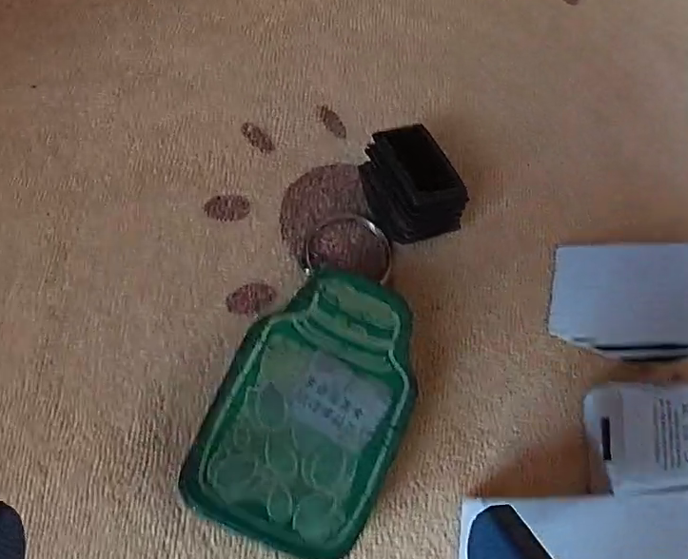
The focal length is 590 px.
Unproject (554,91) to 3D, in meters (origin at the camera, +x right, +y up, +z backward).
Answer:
(0.080, 0.070, -0.202)

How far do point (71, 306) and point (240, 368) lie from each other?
2.13 inches

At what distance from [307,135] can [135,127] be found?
0.05m

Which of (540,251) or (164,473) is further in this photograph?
(540,251)

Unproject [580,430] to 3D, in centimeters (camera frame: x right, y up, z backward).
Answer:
(7.1, -4.2, -15.8)

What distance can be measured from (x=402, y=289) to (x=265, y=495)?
0.229 ft

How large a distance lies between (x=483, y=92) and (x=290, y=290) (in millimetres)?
101

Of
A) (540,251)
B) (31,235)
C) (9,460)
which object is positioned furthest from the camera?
(540,251)

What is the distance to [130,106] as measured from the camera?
0.17 metres

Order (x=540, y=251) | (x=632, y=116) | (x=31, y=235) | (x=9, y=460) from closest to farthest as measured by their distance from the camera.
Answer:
(x=9, y=460)
(x=31, y=235)
(x=540, y=251)
(x=632, y=116)

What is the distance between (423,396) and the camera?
6.05 inches

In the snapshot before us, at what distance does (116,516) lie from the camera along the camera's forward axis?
0.13 metres

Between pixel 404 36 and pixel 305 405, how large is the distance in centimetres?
13.9

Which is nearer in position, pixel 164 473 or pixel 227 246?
pixel 164 473

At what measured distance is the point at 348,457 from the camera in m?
0.12

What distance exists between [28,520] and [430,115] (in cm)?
17.0

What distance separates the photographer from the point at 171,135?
0.553 ft

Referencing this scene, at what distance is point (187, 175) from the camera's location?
0.540ft

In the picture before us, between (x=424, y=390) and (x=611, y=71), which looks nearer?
(x=424, y=390)

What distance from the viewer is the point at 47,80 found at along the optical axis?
17.0 centimetres

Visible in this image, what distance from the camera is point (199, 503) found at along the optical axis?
0.12m

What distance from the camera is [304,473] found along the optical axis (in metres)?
0.12

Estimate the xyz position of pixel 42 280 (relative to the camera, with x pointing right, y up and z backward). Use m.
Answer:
(-0.082, 0.001, -0.146)
